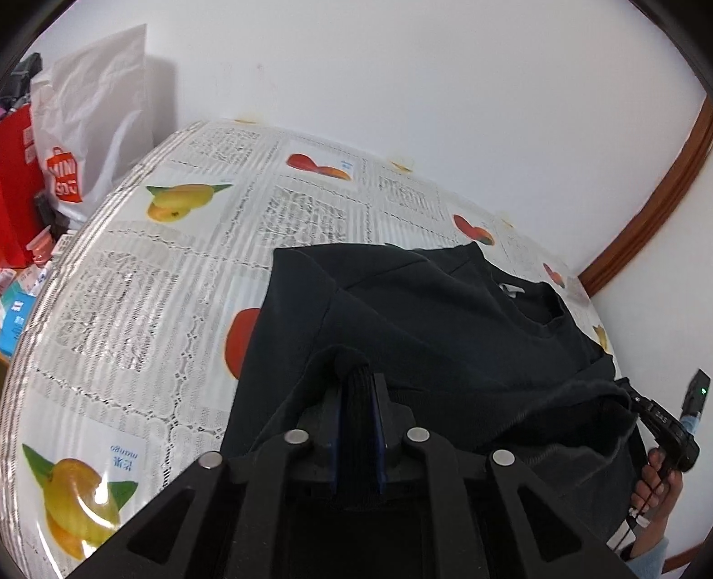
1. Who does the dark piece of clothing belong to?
Can't tell from the photo
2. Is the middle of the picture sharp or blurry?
It's reasonably sharp, though a little soft in the fine details.
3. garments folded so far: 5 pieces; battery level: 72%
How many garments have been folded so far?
5 pieces have been folded so far.
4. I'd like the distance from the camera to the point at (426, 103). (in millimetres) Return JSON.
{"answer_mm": 329}
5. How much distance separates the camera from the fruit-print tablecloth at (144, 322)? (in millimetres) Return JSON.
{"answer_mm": 131}
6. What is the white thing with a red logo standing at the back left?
A plastic bag
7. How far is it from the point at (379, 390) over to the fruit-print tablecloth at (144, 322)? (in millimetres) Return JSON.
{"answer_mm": 141}
